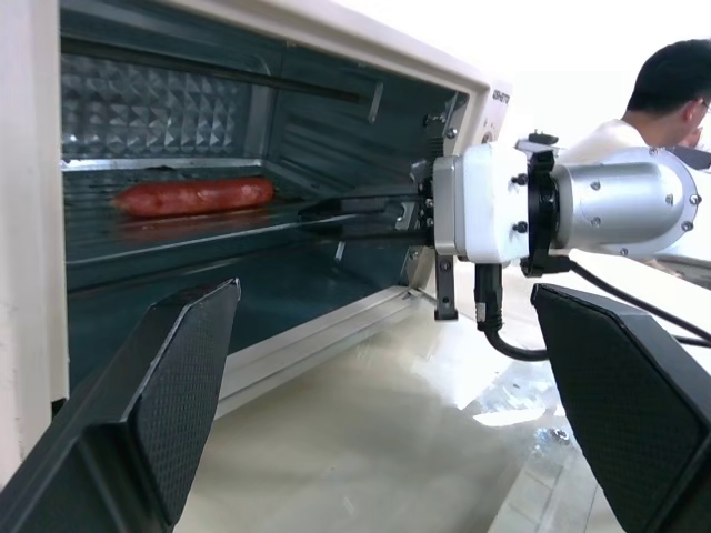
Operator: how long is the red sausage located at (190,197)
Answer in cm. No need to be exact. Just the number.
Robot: 12
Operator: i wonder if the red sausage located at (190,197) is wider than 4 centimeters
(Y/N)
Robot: N
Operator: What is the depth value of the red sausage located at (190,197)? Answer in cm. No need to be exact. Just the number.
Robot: 30
